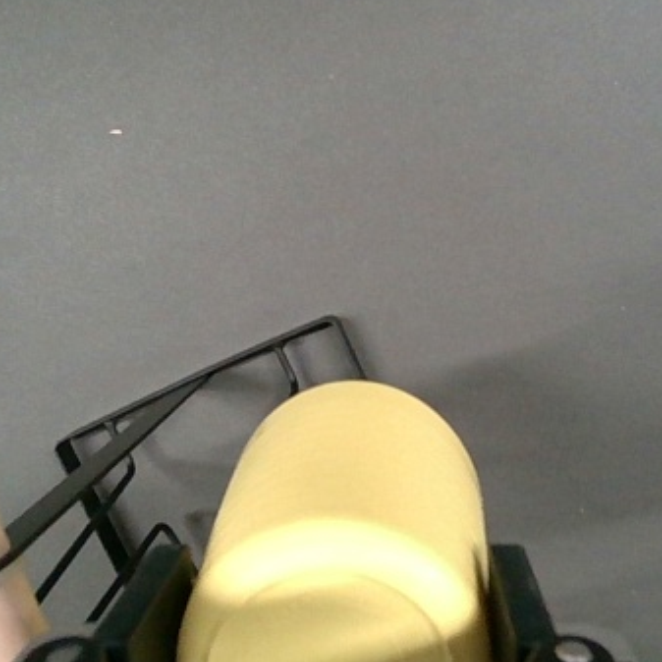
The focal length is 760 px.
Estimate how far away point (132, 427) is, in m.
0.31
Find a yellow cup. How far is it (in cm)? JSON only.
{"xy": [334, 643], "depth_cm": 12.9}
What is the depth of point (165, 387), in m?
0.33
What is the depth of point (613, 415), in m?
0.32
